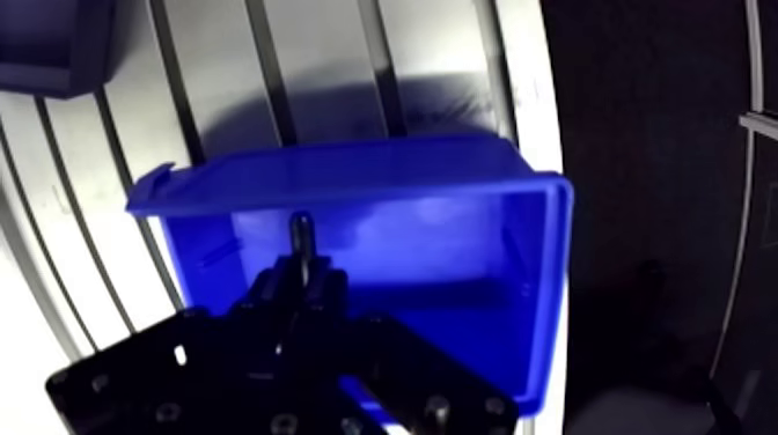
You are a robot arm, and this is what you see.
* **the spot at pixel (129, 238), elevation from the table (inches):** 0
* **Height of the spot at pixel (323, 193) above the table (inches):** 3
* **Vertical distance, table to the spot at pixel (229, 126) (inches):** 0
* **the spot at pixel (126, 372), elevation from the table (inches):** 5
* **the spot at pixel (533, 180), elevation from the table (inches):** 3
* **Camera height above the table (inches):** 8
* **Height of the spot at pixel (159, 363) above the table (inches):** 5
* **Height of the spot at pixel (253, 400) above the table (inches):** 5
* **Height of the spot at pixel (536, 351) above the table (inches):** 3
